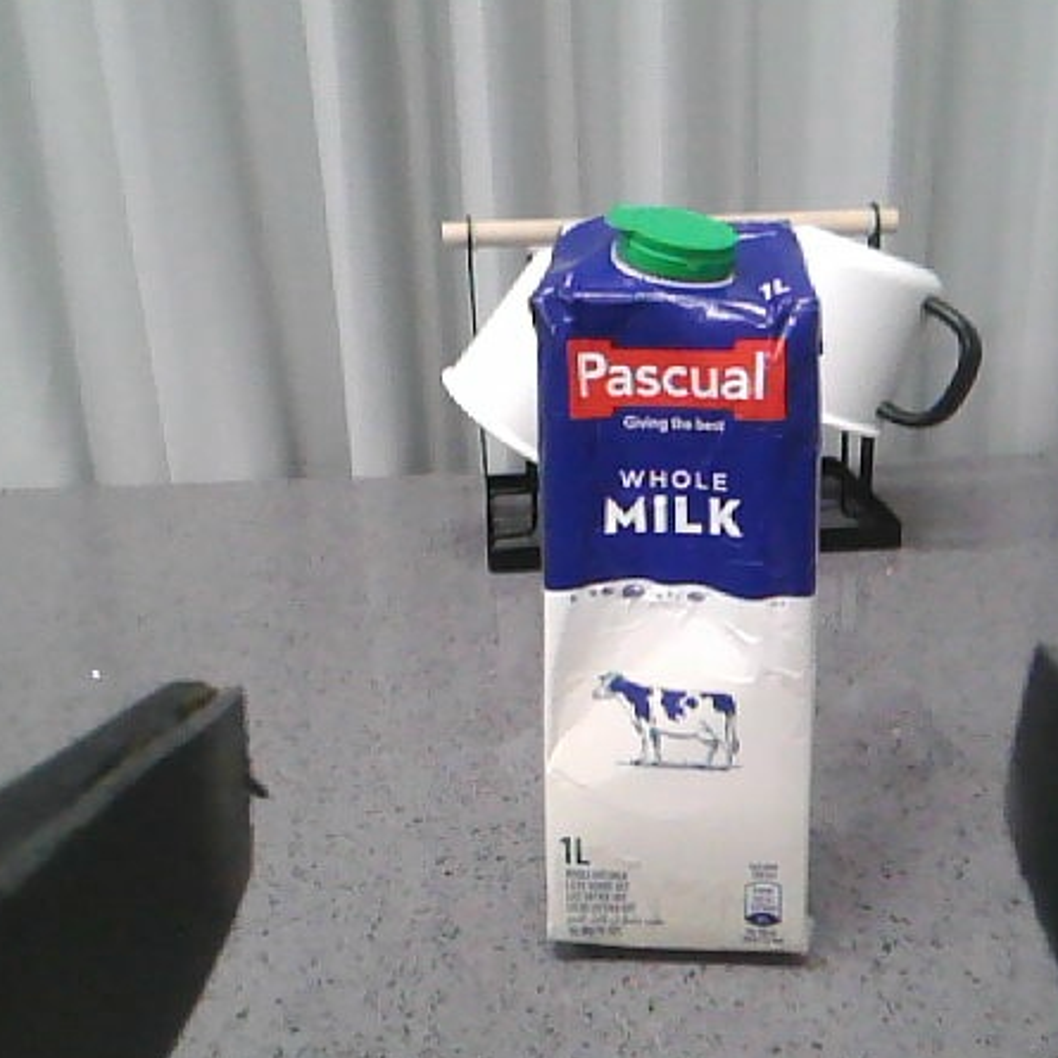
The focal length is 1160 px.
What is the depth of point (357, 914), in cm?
35.9
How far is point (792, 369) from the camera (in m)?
0.283
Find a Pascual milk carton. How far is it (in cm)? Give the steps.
Pixel: (676, 590)
Endpoints: (678, 215), (678, 952)
Apparent size = 952 - 215 = 737 px
Actual size ≈ 20.4 cm
Distance = focal length · actual size / apparent size = 1160 · 20.4 / 737 = 32.1 cm
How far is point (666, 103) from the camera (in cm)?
71.4
